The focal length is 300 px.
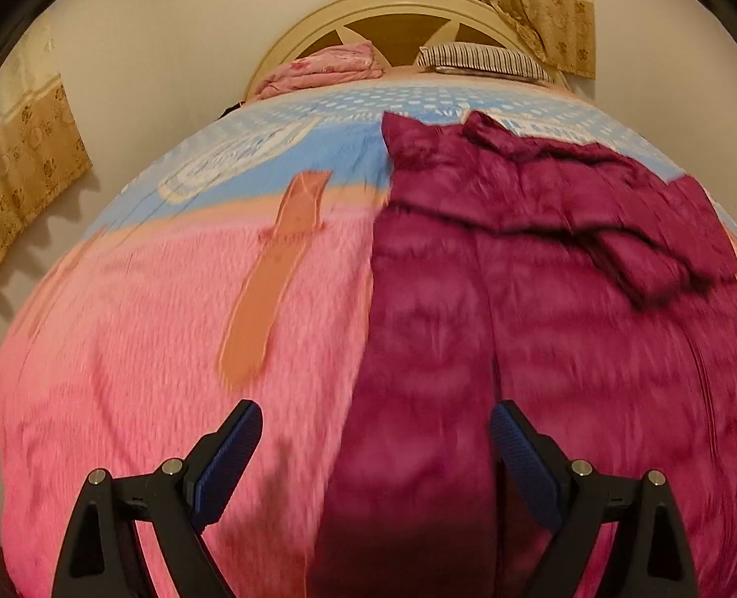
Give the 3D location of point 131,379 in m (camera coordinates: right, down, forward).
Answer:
(-0.181, 0.057, 0.173)

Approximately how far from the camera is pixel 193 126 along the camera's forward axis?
1695mm

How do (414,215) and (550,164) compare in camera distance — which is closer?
(414,215)

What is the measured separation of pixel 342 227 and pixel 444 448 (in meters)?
0.202

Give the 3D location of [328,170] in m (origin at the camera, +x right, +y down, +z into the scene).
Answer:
(-0.050, -0.159, 0.351)

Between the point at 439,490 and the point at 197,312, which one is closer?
the point at 439,490

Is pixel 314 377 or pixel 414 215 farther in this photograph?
pixel 414 215

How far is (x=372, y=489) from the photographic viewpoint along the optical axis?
4.26 inches

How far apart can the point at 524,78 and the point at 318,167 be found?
4.396ft

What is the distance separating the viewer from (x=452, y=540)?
88mm

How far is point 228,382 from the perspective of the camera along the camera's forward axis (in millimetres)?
166

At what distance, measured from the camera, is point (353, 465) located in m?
0.117

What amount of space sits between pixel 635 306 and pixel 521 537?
15.9cm

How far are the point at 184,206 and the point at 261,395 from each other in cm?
35.3

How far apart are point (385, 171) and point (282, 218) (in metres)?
0.133

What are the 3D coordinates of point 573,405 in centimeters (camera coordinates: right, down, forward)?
(9.1, 4.6, 10.6)

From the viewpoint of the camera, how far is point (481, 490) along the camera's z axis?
0.100 metres

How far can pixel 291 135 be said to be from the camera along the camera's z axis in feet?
1.624

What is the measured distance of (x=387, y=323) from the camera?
6.23 inches

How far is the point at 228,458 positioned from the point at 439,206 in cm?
19.1

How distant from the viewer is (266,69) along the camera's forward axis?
4.535 ft

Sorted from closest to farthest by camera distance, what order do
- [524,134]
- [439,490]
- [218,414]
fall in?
[439,490] < [218,414] < [524,134]

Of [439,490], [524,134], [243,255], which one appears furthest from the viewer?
[524,134]
